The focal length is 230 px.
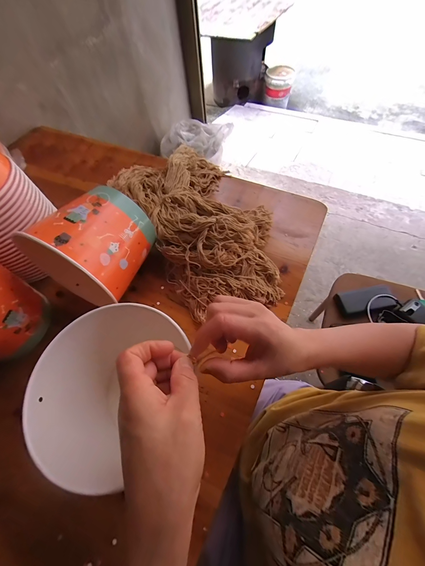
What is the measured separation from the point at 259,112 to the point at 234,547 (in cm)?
282.8

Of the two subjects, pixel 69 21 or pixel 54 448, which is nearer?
pixel 54 448

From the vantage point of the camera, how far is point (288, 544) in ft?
0.707

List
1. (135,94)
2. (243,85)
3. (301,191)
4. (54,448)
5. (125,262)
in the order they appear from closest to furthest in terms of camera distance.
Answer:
(54,448) → (125,262) → (135,94) → (301,191) → (243,85)

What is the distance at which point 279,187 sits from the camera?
4.862 ft

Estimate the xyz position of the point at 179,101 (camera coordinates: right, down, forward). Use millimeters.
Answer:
(-170, -930, 1170)

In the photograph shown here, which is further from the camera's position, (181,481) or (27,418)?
(27,418)

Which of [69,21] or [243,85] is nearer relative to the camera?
[69,21]

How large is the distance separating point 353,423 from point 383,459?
4.4cm

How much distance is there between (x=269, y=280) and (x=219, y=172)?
0.293 metres

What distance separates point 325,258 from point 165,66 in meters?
1.178

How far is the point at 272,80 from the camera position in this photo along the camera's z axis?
2.179 meters

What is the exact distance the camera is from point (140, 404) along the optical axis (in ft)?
0.519

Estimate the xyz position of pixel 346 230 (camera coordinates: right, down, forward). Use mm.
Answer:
(738, -289, 1261)

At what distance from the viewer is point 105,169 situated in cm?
56.8

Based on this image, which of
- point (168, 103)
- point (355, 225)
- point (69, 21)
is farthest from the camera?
point (355, 225)

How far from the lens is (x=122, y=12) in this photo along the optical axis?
2.607 ft

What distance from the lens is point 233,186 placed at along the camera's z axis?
50.9 cm

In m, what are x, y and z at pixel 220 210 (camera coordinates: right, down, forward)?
(0.014, -0.130, 0.410)

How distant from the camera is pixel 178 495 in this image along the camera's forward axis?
0.444ft

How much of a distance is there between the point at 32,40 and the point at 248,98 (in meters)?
2.252

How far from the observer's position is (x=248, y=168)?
5.064 ft

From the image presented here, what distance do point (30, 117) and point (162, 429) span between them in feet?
3.064
